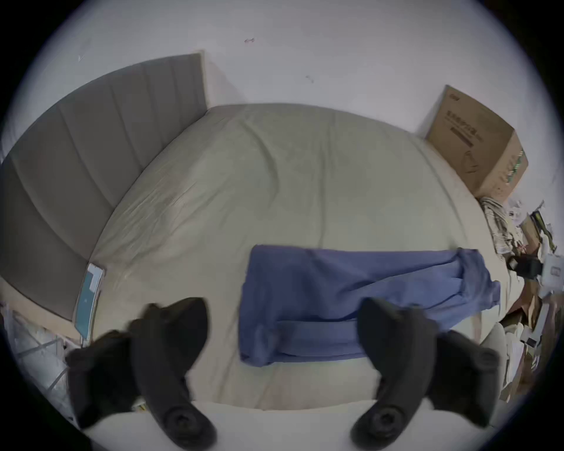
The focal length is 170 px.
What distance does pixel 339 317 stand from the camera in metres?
0.199

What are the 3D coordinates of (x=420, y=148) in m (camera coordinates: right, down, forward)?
(0.762, -0.431, 0.643)

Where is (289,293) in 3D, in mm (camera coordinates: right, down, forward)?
(10, 95, 225)

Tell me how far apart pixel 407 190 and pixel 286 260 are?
1.359 ft

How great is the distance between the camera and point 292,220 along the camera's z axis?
0.984ft

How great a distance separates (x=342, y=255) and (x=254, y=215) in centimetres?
17.0

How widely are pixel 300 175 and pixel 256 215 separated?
15.5 centimetres

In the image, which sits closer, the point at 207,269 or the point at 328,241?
the point at 207,269

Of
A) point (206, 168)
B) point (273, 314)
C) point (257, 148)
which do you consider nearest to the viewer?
point (273, 314)

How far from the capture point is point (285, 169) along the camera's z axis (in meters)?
0.389

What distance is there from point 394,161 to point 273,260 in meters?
0.551

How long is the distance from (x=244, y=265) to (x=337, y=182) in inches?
10.95

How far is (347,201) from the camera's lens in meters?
0.339

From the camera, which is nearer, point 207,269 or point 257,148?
point 207,269

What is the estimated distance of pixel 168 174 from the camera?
0.377 metres

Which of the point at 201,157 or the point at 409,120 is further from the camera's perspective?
the point at 409,120

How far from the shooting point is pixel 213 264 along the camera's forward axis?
24.5 cm

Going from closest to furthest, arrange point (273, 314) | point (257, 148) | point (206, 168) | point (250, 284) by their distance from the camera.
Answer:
point (273, 314) < point (250, 284) < point (206, 168) < point (257, 148)

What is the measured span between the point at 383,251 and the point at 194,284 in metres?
0.328

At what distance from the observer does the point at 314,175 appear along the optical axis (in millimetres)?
381

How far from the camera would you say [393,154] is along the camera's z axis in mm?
515

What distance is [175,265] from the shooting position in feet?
0.776

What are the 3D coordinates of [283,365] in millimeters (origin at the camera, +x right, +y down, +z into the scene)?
(2, 179, 166)
